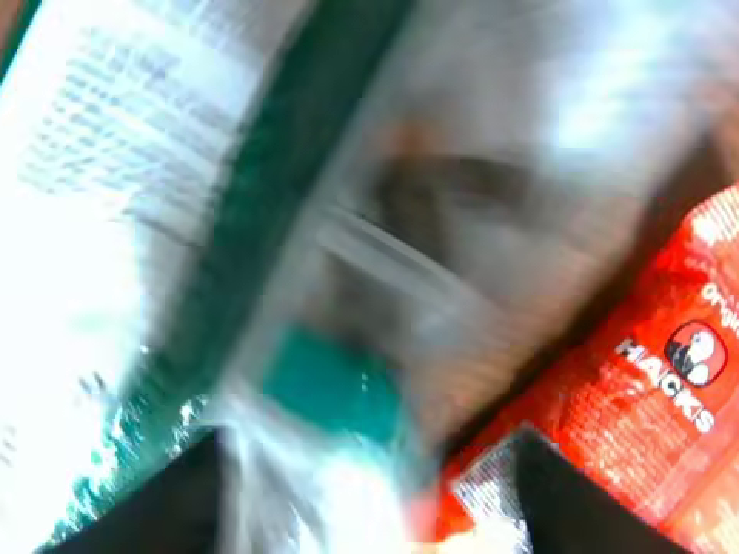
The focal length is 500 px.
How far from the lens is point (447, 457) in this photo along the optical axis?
0.513 ft

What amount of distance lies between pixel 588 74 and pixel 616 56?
1.2 centimetres

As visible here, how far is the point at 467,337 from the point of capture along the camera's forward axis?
0.157m

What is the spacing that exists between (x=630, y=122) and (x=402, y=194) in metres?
0.084

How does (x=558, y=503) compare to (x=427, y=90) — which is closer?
(x=558, y=503)

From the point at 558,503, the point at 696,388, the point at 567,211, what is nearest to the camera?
the point at 558,503

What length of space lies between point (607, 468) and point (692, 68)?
136mm

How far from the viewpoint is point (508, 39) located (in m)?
0.152

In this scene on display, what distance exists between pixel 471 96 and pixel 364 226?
0.169 feet

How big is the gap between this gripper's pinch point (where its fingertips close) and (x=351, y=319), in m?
0.056

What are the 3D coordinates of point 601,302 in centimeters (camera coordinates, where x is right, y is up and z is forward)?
(7.8, -0.9, 16.9)

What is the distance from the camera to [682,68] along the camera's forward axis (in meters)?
0.170

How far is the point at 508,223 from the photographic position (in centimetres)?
15.8

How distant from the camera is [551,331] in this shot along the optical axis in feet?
0.542

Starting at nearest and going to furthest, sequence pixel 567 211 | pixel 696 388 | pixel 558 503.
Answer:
pixel 558 503
pixel 696 388
pixel 567 211

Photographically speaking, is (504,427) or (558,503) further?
(504,427)

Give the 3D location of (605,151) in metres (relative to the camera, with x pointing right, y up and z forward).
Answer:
(0.078, 0.041, 0.164)

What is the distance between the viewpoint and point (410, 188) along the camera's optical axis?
14.8 centimetres

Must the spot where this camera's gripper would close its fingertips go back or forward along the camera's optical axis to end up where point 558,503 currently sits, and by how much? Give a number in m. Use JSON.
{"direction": "back", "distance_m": 0.027}

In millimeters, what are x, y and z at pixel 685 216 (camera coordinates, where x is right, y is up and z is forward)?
(111, 21, 175)

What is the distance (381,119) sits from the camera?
0.143m

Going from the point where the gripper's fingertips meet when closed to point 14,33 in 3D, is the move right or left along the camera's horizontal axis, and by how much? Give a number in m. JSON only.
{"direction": "left", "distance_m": 0.082}

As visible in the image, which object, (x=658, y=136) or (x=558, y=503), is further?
(x=658, y=136)

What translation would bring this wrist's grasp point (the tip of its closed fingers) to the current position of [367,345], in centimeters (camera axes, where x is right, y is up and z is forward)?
(0.1, 1.4, 5.3)

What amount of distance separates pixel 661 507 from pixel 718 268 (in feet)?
0.239

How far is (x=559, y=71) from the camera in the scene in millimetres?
157

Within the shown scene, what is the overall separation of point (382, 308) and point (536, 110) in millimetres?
79
